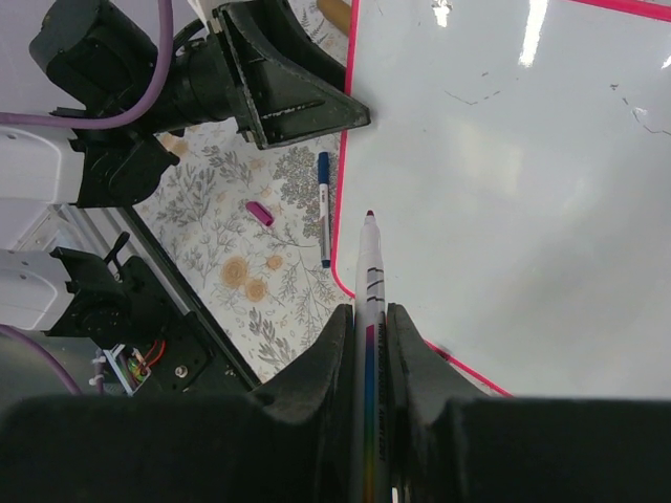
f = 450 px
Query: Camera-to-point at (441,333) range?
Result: 39.9 cm
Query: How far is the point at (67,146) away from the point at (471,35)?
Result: 29.6 cm
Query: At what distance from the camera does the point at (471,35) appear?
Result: 27.0 cm
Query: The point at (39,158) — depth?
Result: 34.4 cm
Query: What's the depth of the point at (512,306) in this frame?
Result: 33.4 cm
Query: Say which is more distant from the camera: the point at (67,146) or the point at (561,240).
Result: the point at (67,146)
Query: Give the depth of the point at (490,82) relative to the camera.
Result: 27.4 cm
